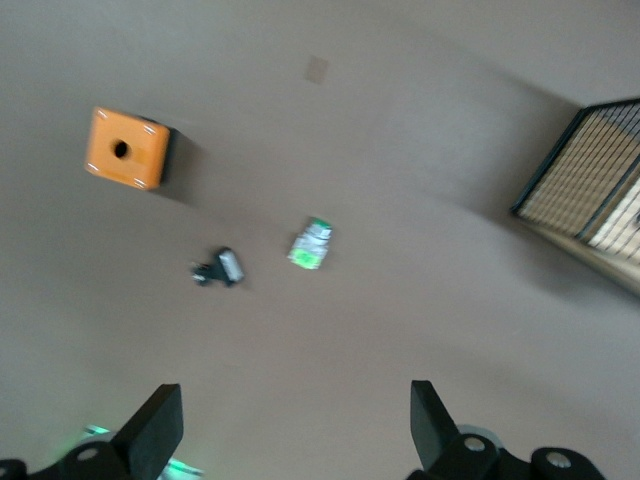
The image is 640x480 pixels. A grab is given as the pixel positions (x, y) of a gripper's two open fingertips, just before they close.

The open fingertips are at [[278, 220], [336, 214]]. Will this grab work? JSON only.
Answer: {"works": false, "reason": "slips"}

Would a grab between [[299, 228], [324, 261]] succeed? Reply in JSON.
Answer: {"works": true}

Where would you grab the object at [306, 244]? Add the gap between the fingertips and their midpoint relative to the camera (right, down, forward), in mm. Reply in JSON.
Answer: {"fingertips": [[292, 232], [331, 250]], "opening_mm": 58, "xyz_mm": [-15, -4, 529]}

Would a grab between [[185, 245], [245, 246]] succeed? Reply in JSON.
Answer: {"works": false, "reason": "slips"}

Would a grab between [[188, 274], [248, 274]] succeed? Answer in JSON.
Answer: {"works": true}

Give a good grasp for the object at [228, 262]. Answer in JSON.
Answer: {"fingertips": [[212, 247], [234, 289]]}

